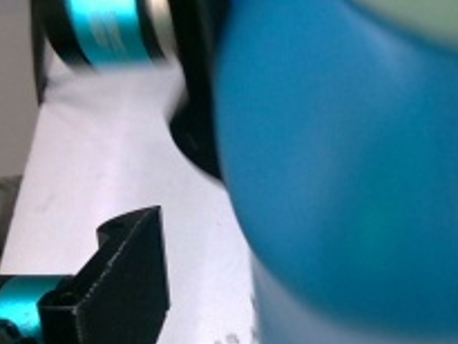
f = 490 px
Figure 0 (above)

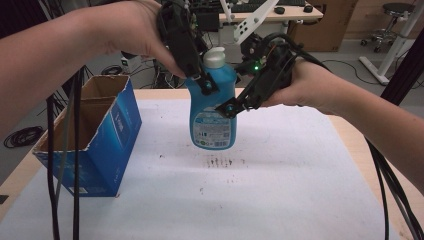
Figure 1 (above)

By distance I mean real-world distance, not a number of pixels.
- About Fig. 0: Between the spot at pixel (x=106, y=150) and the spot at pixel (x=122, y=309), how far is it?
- 33.3 centimetres.
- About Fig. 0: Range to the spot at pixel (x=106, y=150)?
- 40.0 centimetres.
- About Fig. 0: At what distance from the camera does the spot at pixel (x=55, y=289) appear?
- 7.3 centimetres.
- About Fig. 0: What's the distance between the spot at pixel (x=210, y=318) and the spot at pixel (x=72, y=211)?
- 13.5 centimetres.
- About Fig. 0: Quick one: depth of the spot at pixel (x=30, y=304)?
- 7.4 centimetres.
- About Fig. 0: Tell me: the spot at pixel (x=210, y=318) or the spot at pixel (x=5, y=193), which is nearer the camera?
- The spot at pixel (x=210, y=318).
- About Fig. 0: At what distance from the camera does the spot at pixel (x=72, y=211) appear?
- 37.3 centimetres.
